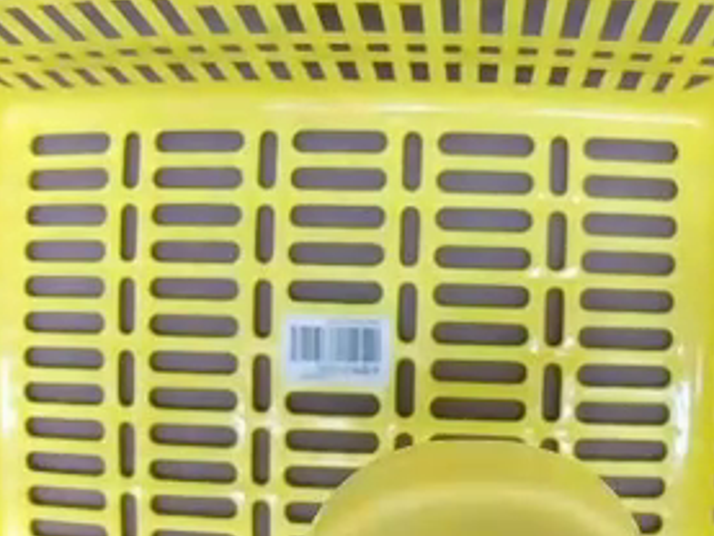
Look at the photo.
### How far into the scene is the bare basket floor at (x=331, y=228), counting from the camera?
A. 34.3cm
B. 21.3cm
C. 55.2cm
A

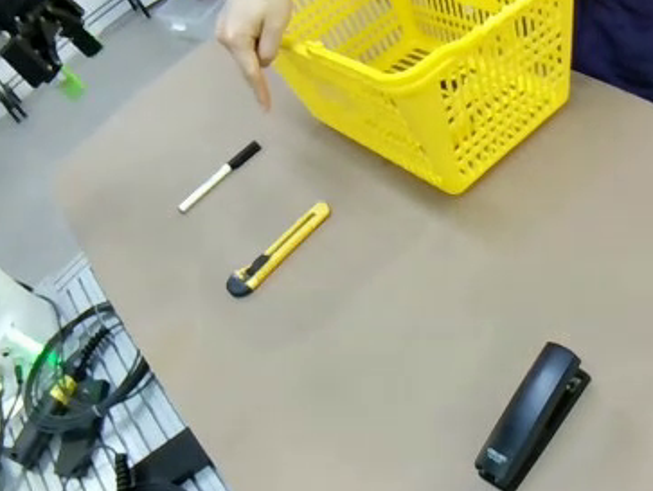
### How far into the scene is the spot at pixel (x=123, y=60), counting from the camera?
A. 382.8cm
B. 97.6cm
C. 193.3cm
A

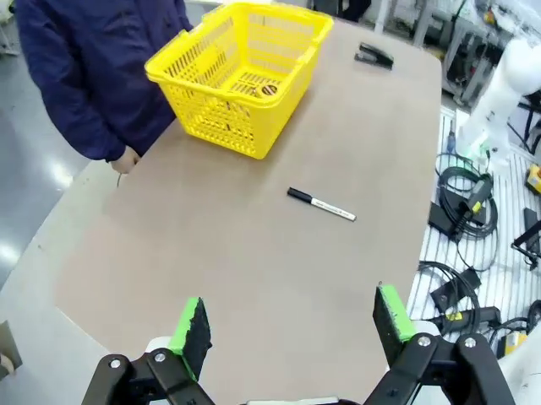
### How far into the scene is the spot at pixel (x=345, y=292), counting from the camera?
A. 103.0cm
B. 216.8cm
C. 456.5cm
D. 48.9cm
D

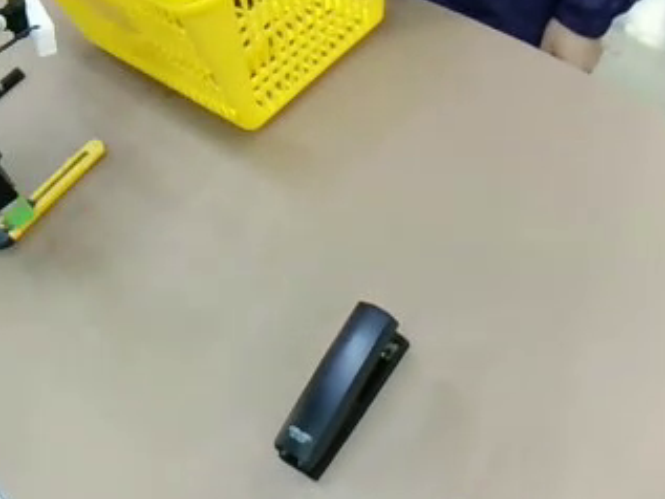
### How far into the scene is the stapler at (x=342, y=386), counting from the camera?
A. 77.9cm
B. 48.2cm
B

